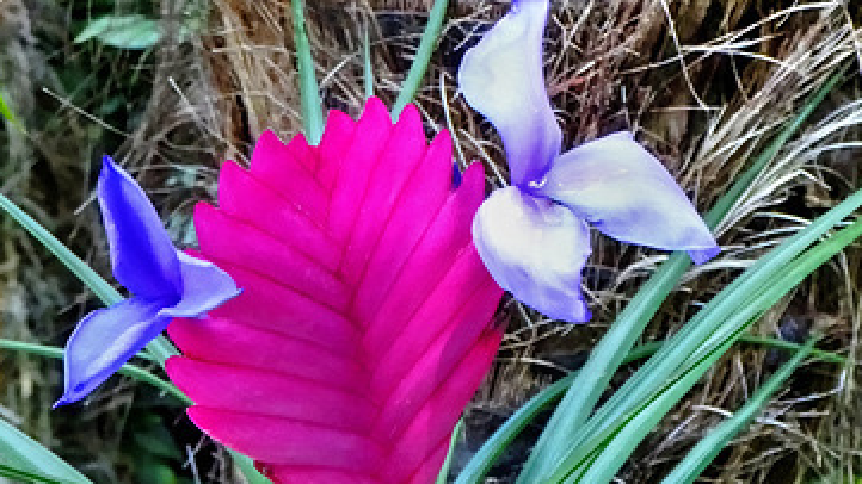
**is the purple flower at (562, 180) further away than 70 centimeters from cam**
no

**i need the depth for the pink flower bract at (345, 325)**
About 41.0 centimeters from the camera.

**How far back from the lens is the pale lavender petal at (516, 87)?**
I'd estimate 38.7 centimeters.

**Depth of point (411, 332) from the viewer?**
Maybe 41.1 centimeters.

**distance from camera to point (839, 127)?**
Roughly 55.9 centimeters from the viewpoint.

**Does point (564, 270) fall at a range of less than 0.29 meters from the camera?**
no

